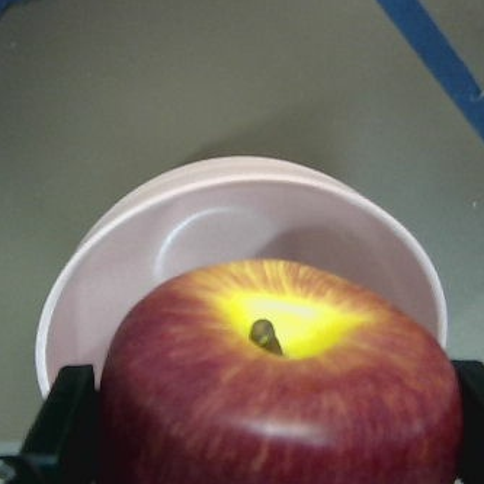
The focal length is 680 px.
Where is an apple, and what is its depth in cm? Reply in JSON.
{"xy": [281, 432], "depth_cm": 11.3}
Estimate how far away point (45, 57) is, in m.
0.206
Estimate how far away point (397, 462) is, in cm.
11.6
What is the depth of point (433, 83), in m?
0.219
